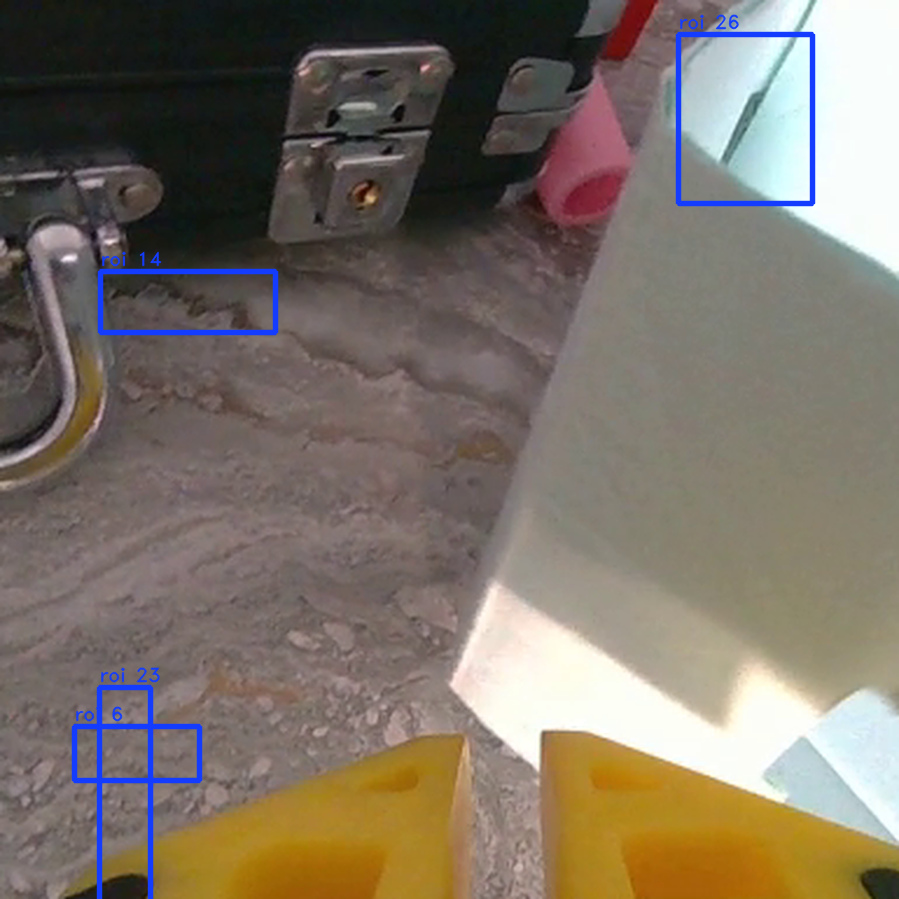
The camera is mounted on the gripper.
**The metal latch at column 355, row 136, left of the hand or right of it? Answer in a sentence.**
In the photo, the metal latch at column 355, row 136 is found to the left of the gripper.

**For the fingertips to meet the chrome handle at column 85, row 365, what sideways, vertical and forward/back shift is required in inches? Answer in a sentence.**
Reaching the chrome handle at column 85, row 365 means the fingers travel 2.4in to the left, 0.9in up and 2.2in forward.

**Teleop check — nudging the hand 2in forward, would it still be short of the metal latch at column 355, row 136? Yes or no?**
yes

